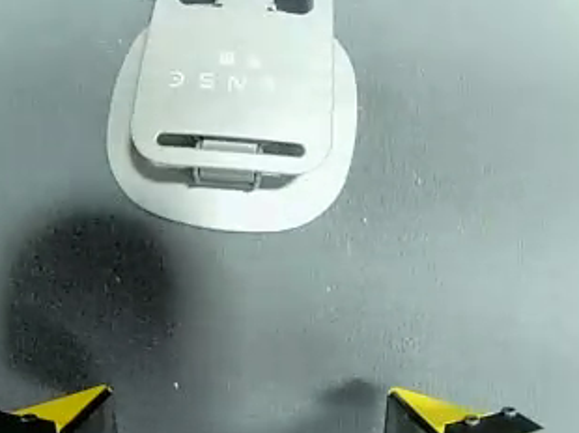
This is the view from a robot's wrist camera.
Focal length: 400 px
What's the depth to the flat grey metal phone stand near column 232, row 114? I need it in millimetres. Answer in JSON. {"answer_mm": 110}
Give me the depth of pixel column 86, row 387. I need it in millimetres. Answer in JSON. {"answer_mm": 112}
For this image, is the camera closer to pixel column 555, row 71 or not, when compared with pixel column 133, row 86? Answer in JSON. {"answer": false}
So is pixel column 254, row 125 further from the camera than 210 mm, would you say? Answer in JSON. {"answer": false}
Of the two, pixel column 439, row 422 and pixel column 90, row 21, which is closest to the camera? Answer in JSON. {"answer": "pixel column 439, row 422"}
